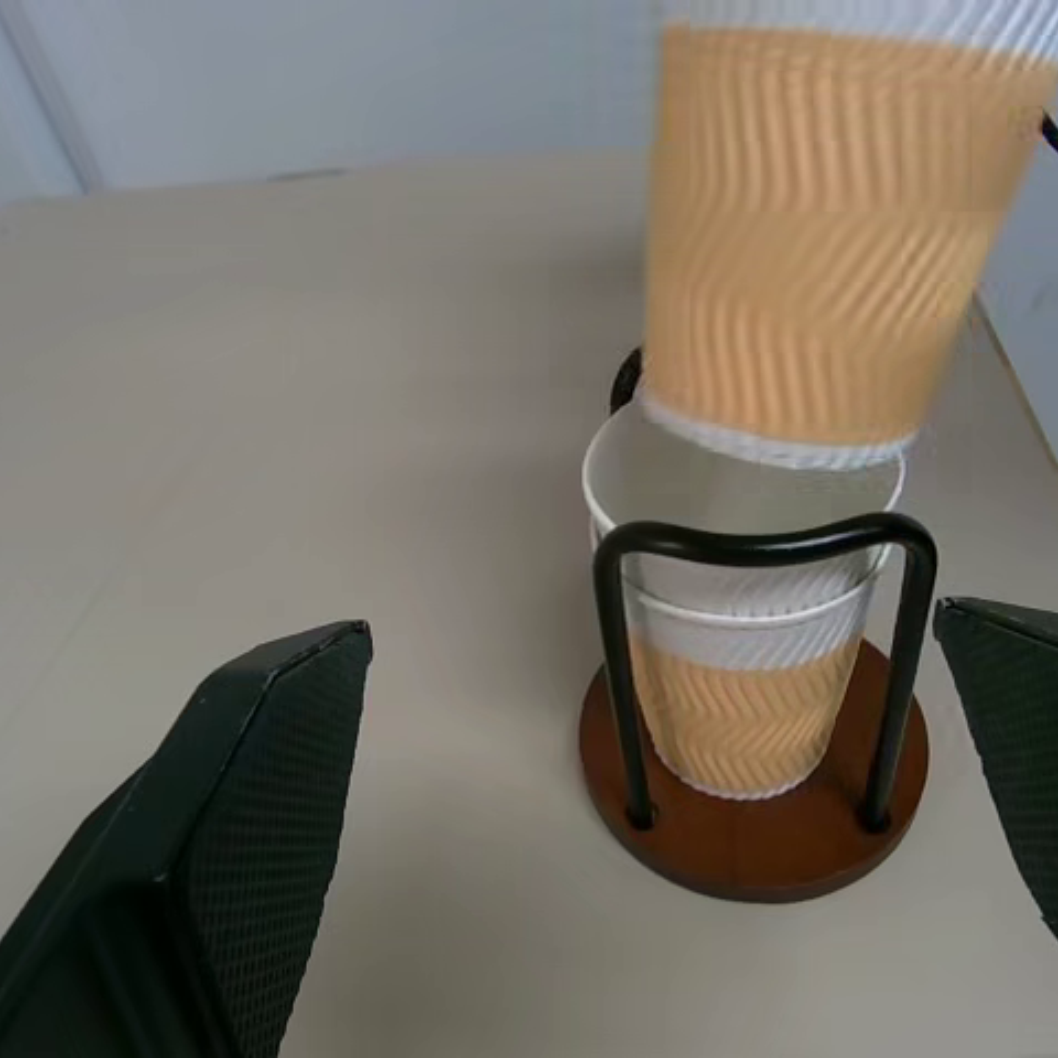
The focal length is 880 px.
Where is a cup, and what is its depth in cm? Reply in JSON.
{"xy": [845, 144], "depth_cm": 13.5}
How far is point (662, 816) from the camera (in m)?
0.245
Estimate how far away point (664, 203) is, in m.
0.161
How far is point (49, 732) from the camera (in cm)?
30.6
